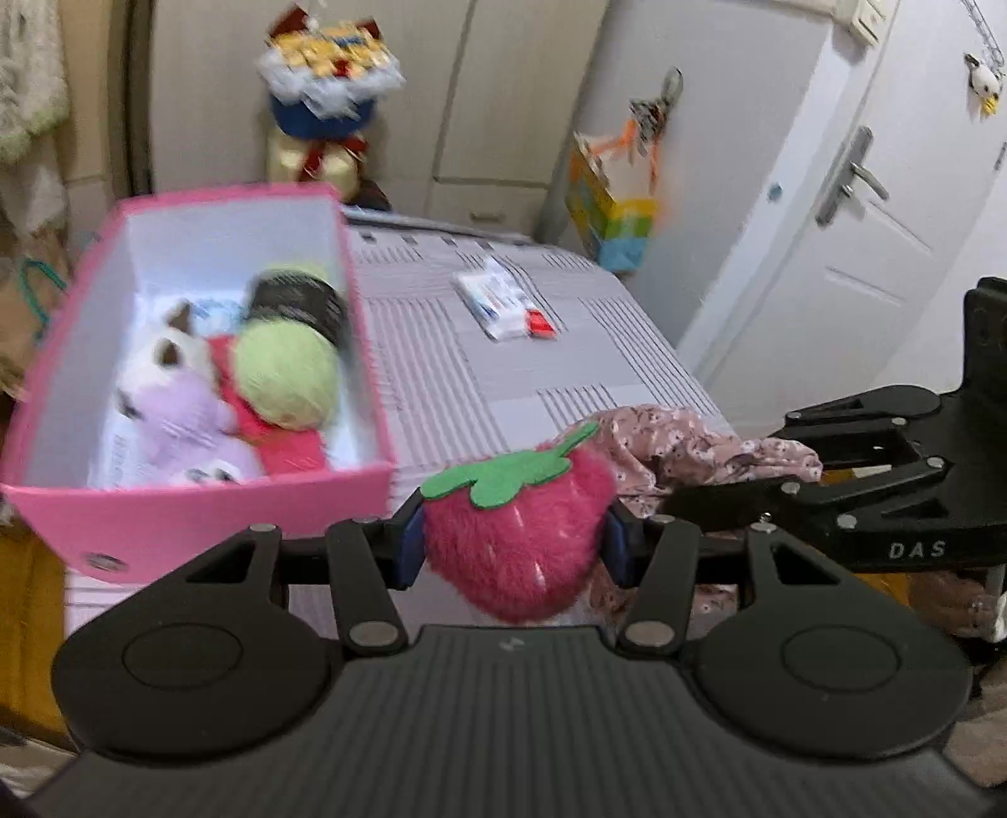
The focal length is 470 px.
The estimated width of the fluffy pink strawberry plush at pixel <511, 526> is 53 mm.
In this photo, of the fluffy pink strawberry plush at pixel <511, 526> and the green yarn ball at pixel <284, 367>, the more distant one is the green yarn ball.
